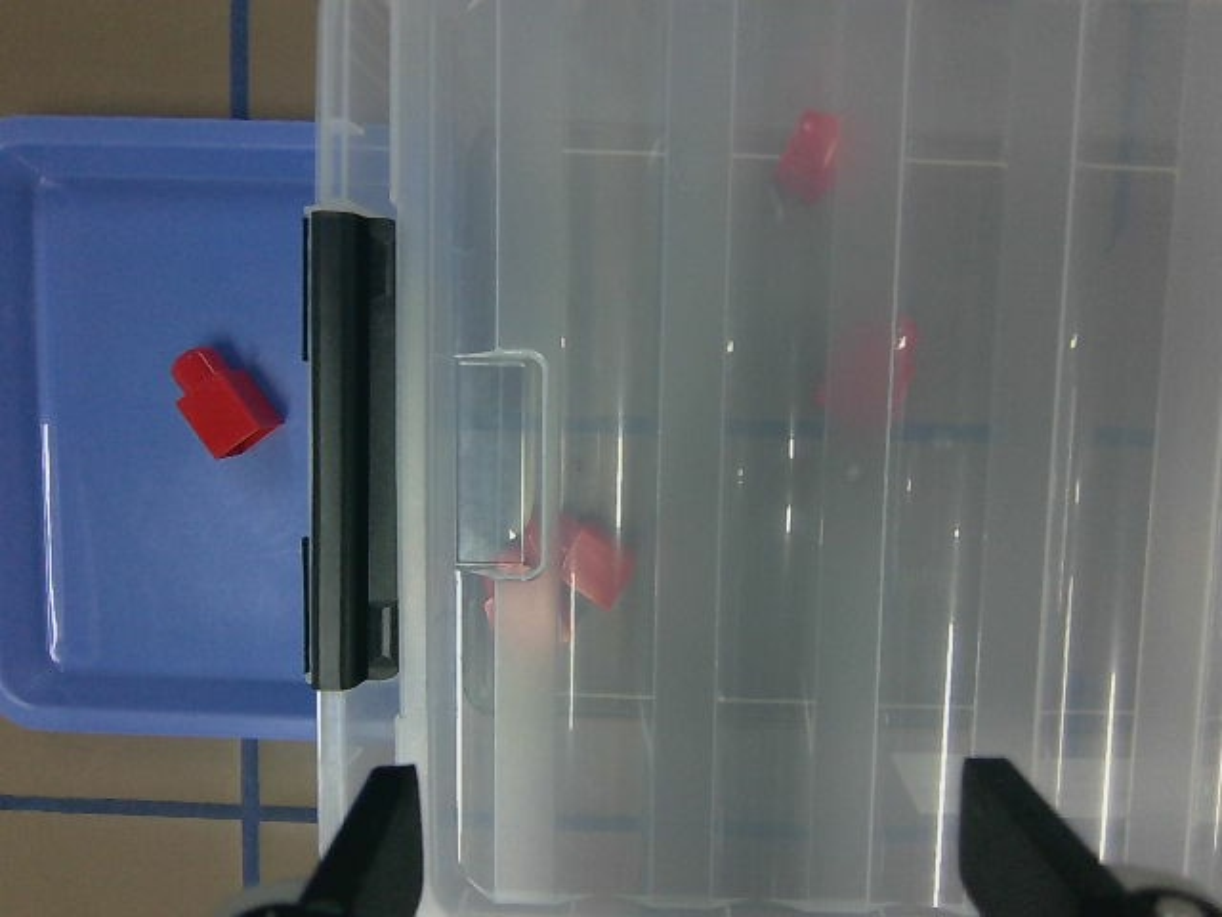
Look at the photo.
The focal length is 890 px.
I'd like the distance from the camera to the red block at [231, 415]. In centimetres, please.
45.2 cm.
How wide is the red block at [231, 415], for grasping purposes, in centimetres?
3.7 cm.
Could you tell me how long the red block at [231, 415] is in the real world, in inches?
2.3 in.
